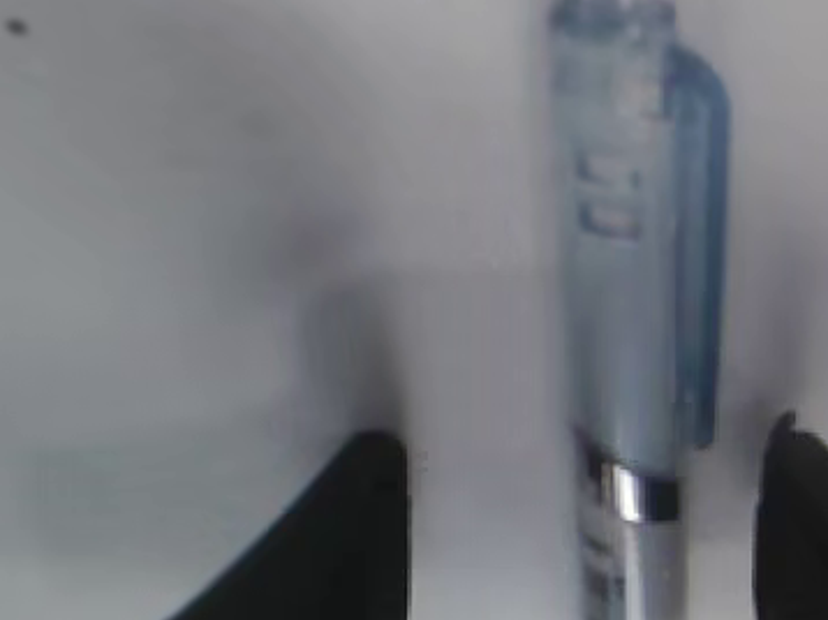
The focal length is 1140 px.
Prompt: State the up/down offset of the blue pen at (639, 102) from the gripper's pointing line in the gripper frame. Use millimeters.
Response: 48 up

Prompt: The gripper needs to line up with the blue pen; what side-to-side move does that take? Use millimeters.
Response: 4 to the right

